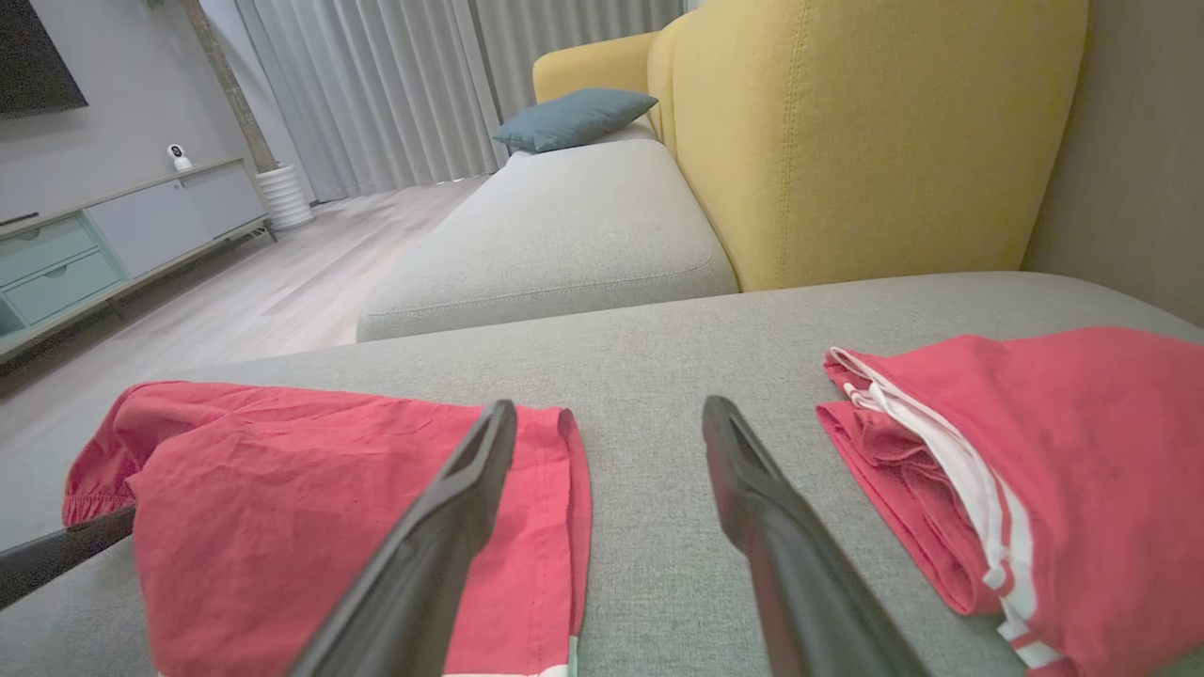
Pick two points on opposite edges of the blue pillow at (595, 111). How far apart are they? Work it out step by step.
Actual size ~ 54.9 cm
Edge pixels: (504, 143), (645, 95)
Size in pixels = sqrt((645 - 504)**2 + (143 - 95)**2) = 149 px
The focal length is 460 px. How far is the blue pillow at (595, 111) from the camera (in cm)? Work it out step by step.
Distance = focal length * actual size / size in pixels = 460 * 54.9 / 149 = 169.5 cm
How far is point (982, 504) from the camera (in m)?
0.178
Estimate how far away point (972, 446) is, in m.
0.198
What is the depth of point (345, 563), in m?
0.193
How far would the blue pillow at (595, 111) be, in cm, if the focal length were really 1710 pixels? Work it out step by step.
Distance = focal length * actual size / size in pixels = 1710 * 54.9 / 149 = 630.1 cm
